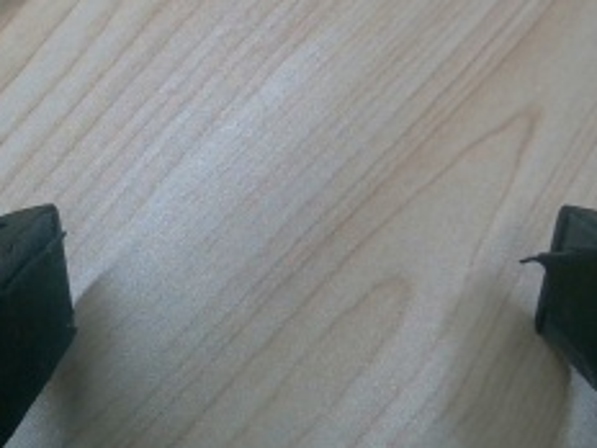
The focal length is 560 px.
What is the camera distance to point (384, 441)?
0.091 meters

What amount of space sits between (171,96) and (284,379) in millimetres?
64

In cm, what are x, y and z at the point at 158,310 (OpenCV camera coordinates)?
(-2.5, 1.6, 9.9)

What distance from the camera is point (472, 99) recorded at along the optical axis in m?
0.124

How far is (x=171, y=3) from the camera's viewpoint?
0.131 metres

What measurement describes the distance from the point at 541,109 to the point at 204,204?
0.245ft

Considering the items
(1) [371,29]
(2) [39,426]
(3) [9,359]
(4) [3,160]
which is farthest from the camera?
(1) [371,29]

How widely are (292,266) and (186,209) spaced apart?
0.023 metres

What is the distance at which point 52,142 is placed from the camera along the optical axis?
4.43 inches

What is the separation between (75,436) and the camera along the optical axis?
0.290ft

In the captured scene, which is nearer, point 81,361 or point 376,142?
point 81,361

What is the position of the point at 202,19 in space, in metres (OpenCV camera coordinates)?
(-0.023, -0.047, 0.130)

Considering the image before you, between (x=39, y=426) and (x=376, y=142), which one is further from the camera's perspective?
(x=376, y=142)

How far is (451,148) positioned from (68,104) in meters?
0.081

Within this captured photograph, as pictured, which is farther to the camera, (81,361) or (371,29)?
(371,29)

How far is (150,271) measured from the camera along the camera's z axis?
10.2cm

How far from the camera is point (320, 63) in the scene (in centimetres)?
12.6

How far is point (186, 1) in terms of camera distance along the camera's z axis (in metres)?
0.132

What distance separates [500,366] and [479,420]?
10 mm

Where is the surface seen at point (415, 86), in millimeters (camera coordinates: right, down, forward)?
(25, -30, 124)

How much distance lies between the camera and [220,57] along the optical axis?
0.410ft

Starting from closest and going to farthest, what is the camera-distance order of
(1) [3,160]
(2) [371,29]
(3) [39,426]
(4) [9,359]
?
1. (4) [9,359]
2. (3) [39,426]
3. (1) [3,160]
4. (2) [371,29]
